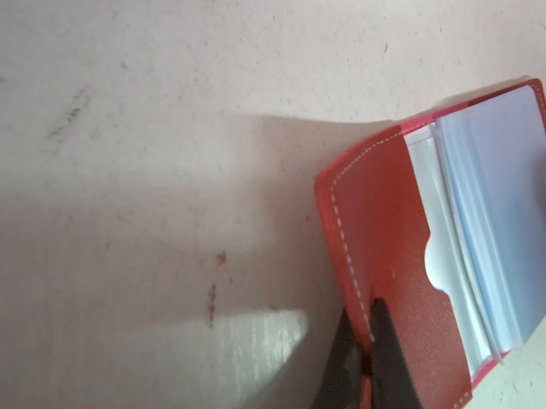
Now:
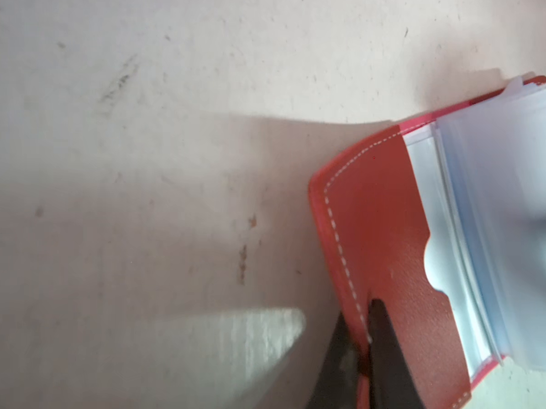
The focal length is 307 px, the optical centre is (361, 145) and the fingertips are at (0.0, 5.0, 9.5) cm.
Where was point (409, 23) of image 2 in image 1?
[389, 38]
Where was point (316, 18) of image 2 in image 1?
[289, 36]
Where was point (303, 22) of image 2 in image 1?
[275, 42]
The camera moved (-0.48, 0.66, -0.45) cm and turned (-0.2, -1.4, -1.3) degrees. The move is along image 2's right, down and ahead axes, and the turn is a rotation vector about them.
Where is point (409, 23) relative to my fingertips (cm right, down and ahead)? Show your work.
In image 1: (389, 38)
Lens distortion: small
Corrected for the turn = (389, 38) rotated by (0.2, 1.4, 1.3) degrees = (399, 37)
Shift in y = 37 − 23 = 14 px
Pixels from centre = 37 − 145 = -108 px
Depth = (focal length × move down − pixels from centre × move ahead) / shift = (307 × 0.66 − (-108) × (-0.45)) / 14 = (202.62 − 48.6) / 14 = 154.02 / 14 = 11.0 cm
Right of the camera ≈ 1.7 cm
Down from the camera ≈ -4.1 cm
Offset = (right, down, depth) − fingertips = (1.7, -4.1, 11.0) − (0.0, 5.0, 9.5) = (1.7, -9.1, 1.5) cm
If I closed now, would that point be between the fingertips? no
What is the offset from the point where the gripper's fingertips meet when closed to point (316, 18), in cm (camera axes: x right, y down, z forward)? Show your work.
In image 1: (289, 36)
Lens distortion: small
Corrected for the turn = (289, 36) rotated by (0.2, 1.4, 1.3) degrees = (299, 34)
Shift in x = 299 − 316 = -17 px
Pixels from centre = 299 − 361 = -62 px
Depth = (focal length × move right − pixels from centre × move ahead) / shift = (307 × (-0.48) − (-62) × (-0.45)) / (-17) = (-147.36 − 27.9) / (-17) = -175.26 / (-17) = 10.3 cm
Right of the camera ≈ -1.5 cm
Down from the camera ≈ -4.0 cm
Offset = (right, down, depth) − fingertips = (-1.5, -4.0, 10.3) − (0.0, 5.0, 9.5) = (-1.5, -9.0, 0.8) cm
If I closed now, would that point be between the fingertips? no
